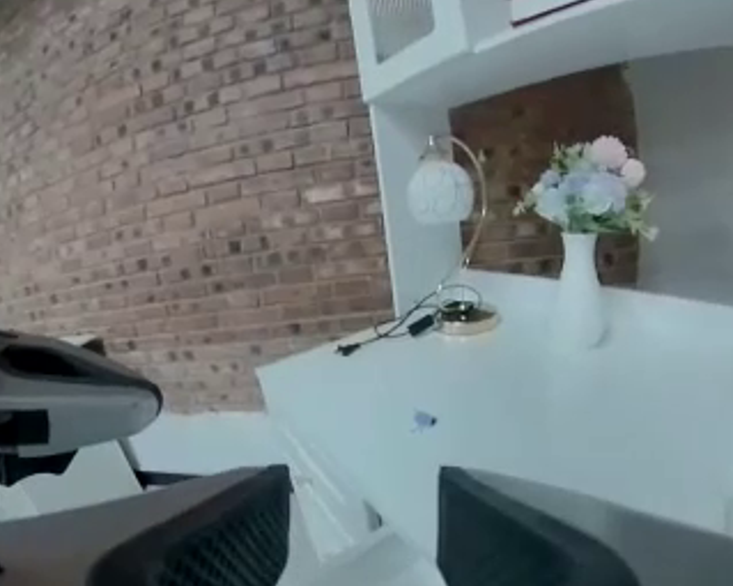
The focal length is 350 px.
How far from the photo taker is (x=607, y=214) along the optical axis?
45.7 centimetres

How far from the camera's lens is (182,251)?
3.611 ft

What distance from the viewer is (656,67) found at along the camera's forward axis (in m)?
0.718

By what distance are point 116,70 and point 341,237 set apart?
992 mm

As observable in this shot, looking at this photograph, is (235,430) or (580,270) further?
(235,430)

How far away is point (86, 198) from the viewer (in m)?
1.071

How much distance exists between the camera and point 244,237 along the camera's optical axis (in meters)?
1.071

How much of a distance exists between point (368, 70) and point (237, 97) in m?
0.494

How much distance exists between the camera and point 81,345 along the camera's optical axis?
1.167m

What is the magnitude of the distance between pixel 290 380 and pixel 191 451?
1058 millimetres

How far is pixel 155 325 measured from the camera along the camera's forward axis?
1.190 meters

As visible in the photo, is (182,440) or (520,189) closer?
(520,189)

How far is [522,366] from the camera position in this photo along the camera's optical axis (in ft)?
1.756

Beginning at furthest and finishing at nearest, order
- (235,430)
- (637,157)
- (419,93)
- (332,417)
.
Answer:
(235,430), (637,157), (419,93), (332,417)

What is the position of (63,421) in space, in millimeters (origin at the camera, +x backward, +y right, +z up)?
(-132, -148, -61)

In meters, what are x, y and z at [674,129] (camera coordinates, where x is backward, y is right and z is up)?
(-0.724, 0.846, 0.459)

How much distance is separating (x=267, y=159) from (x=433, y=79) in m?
0.579

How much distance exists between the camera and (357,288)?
108.6 cm

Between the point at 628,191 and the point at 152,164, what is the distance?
127.3 cm

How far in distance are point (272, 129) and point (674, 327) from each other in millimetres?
1099

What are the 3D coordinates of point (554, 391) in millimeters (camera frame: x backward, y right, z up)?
(-450, 269, -140)

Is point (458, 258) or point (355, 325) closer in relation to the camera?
point (458, 258)

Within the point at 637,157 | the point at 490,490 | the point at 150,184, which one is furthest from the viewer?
the point at 150,184
